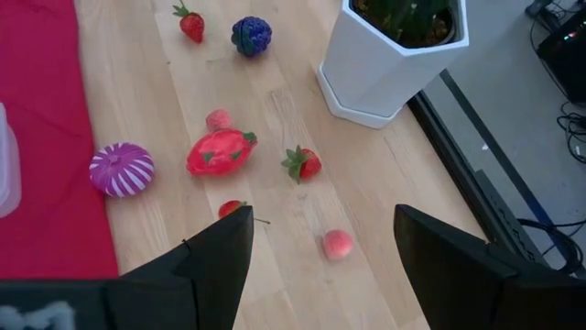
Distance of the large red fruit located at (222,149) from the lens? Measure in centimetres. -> 29.8 centimetres
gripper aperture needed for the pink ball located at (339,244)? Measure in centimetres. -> 3.0 centimetres
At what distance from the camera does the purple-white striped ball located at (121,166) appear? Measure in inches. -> 10.8 inches
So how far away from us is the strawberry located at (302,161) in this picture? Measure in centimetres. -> 32.8 centimetres
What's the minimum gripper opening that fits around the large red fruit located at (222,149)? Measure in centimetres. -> 6.0 centimetres
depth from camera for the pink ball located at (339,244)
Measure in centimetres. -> 30.2 centimetres
